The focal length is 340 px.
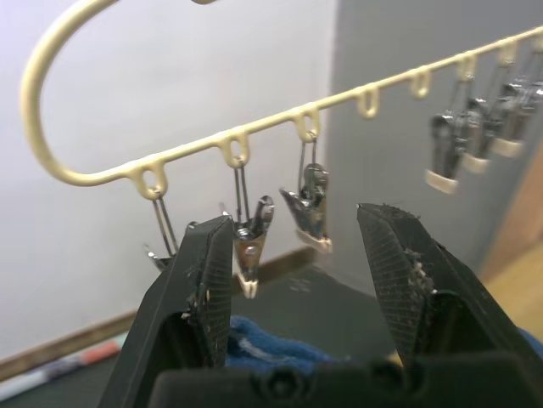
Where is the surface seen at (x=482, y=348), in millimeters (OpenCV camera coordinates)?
(39, 28, 62)

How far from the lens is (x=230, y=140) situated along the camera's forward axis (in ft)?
0.561

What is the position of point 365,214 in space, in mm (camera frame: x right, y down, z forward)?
(27, 4, 99)

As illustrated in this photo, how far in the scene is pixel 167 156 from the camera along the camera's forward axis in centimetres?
12.8

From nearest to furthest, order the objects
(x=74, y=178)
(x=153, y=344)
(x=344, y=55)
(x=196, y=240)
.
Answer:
(x=153, y=344) < (x=196, y=240) < (x=74, y=178) < (x=344, y=55)

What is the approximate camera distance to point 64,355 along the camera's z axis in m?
0.938

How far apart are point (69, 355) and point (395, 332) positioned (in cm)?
114.9

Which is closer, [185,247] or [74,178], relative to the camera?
[185,247]

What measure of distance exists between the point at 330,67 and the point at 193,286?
37.65 inches

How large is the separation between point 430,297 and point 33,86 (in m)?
0.171

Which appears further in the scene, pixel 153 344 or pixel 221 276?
pixel 221 276

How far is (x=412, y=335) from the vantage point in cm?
7.1

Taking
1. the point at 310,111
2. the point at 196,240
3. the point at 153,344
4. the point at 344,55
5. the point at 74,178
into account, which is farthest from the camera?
the point at 344,55

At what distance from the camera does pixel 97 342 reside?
3.194 ft

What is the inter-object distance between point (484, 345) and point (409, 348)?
16 mm

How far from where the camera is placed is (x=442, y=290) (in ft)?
0.214

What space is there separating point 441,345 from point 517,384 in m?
0.019

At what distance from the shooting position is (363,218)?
102 mm

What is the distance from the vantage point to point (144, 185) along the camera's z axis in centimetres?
13.6

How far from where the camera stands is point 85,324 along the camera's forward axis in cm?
92.3

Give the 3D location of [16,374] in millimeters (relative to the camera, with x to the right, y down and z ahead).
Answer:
(-704, 471, 881)

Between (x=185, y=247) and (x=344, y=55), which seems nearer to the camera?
(x=185, y=247)

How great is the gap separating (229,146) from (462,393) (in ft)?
0.473
